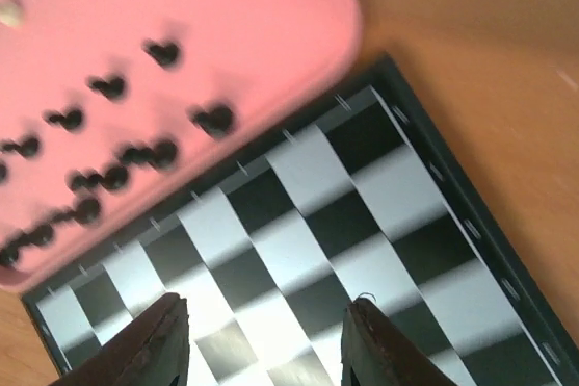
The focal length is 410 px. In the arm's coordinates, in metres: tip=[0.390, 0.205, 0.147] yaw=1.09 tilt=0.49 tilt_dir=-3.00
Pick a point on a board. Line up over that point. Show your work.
Board: at (348, 203)
Going straight down, the gripper lands at: (339, 229)
Gap right in the picture: about 0.004 m
Gap up in the picture: about 0.013 m
Picture right, in the arm's axes = (cos(yaw), sin(yaw)) = (cos(1.09), sin(1.09)) = (0.462, 0.887)
Picture up, in the arm's axes = (-sin(yaw), cos(yaw)) = (-0.887, 0.462)
Move = gap right * picture right + gap up * picture up = 0.004 * (0.462, 0.887) + 0.013 * (-0.887, 0.462) = (-0.010, 0.010) m
Target = tip + move = (0.390, 0.205) + (-0.010, 0.010) = (0.380, 0.215) m
Length of the move = sqrt((-0.010)^2 + 0.010^2) = 0.014 m
Already lined up (within 0.02 m)? 0.014 < 0.02, so yes
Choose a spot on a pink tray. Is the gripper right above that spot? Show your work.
Pink tray: at (260, 13)
Going straight down, the gripper lands at: (339, 229)
Gap right in the picture: about -0.046 m
Gap up in the picture: about 0.116 m
Picture right, in the arm's axes = (cos(yaw), sin(yaw)) = (cos(1.09), sin(1.09)) = (0.462, 0.887)
Picture up, in the arm's axes = (-sin(yaw), cos(yaw)) = (-0.887, 0.462)
Move = gap right * picture right + gap up * picture up = -0.046 * (0.462, 0.887) + 0.116 * (-0.887, 0.462) = (-0.124, 0.013) m
Target = tip + move = (0.390, 0.205) + (-0.124, 0.013) = (0.266, 0.218) m
Length of the move = sqrt((-0.124)^2 + 0.013^2) = 0.125 m
Lined up (within 0.02 m)? 0.125 >= 0.02, so no
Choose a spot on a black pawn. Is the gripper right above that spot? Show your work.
Black pawn: at (165, 54)
Going straight down, the gripper lands at: (339, 229)
Gap right in the picture: about -0.102 m
Gap up in the picture: about 0.096 m
Picture right, in the arm's axes = (cos(yaw), sin(yaw)) = (cos(1.09), sin(1.09)) = (0.462, 0.887)
Picture up, in the arm's axes = (-sin(yaw), cos(yaw)) = (-0.887, 0.462)
Move = gap right * picture right + gap up * picture up = -0.102 * (0.462, 0.887) + 0.096 * (-0.887, 0.462) = (-0.132, -0.046) m
Target = tip + move = (0.390, 0.205) + (-0.132, -0.046) = (0.258, 0.159) m
Length of the move = sqrt((-0.132)^2 + (-0.046)^2) = 0.140 m
Lined up (within 0.02 m)? 0.140 >= 0.02, so no
